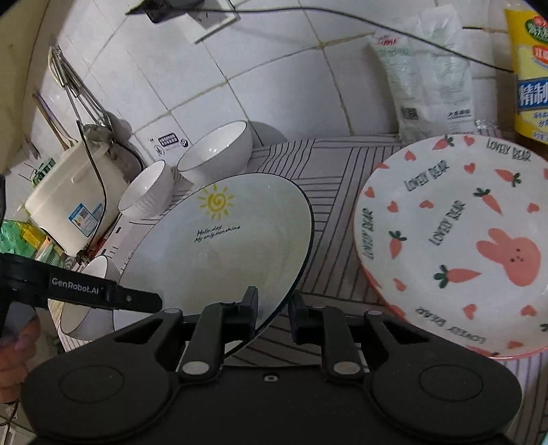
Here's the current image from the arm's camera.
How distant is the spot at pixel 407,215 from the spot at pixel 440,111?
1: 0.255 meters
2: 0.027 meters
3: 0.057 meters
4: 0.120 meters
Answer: 4
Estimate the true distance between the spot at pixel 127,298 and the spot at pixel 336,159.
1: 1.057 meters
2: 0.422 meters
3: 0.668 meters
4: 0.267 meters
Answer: 4
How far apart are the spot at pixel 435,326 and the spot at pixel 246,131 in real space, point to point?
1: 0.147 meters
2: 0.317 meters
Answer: 2
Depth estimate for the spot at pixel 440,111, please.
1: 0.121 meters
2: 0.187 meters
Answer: 2
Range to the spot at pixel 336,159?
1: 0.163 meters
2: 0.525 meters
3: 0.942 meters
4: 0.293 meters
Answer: 4
